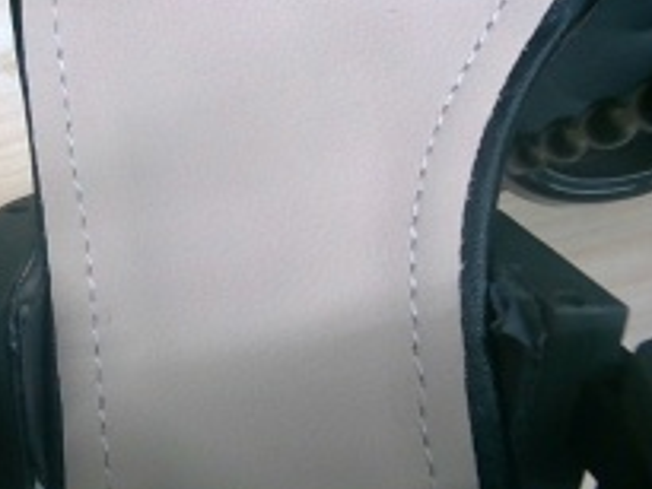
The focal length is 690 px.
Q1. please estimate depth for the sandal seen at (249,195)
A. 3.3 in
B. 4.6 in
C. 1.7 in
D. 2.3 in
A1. A. 3.3 in

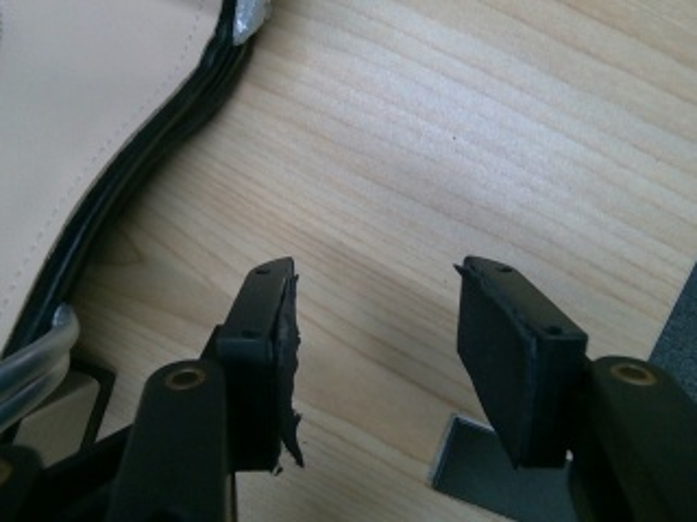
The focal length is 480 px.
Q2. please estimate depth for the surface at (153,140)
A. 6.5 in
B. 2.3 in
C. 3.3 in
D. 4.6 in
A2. D. 4.6 in

